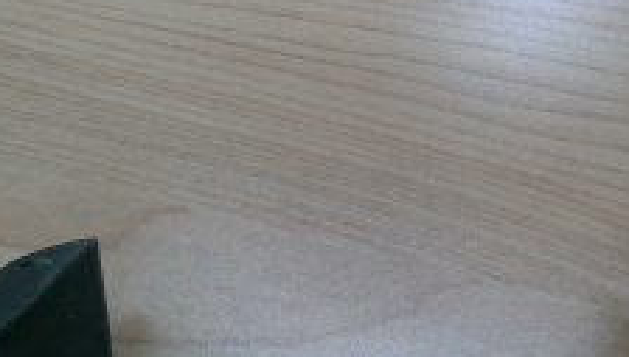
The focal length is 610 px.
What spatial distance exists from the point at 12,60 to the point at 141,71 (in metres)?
0.029

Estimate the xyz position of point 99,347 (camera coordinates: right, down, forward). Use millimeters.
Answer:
(-30, 23, 84)

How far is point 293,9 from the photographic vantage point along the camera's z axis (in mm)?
143

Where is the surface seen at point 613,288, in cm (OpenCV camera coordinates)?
(5.3, 1.9, 10.5)

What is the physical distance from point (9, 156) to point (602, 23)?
13.0 centimetres

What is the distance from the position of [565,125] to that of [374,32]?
1.80 inches

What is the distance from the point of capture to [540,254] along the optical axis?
10.9 centimetres

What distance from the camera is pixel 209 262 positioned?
11.1cm

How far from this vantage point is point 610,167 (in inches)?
4.65

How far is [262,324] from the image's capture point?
104 mm

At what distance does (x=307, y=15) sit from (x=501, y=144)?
0.053 metres

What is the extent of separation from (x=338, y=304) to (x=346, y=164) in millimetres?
29

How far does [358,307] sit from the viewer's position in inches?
4.13

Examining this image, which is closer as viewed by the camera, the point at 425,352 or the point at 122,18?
the point at 425,352

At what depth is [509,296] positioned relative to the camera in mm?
105

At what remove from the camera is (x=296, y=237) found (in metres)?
0.113

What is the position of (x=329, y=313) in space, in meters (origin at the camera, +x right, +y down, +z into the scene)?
(0.003, 0.023, 0.105)

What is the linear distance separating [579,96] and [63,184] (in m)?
0.106

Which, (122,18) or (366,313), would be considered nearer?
(366,313)

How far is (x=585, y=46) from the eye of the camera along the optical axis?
134mm
